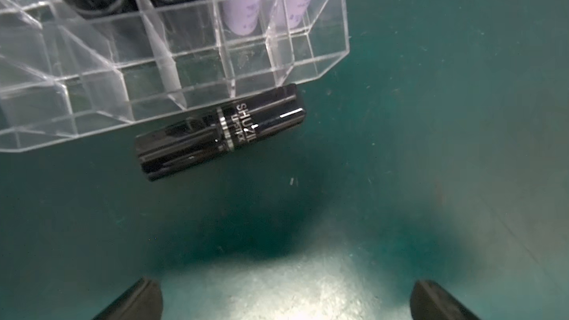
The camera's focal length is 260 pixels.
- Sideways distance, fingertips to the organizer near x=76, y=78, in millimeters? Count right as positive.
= -95
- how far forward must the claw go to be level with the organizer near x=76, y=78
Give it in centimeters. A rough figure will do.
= 6
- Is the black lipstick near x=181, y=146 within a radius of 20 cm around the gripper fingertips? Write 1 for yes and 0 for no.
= 1
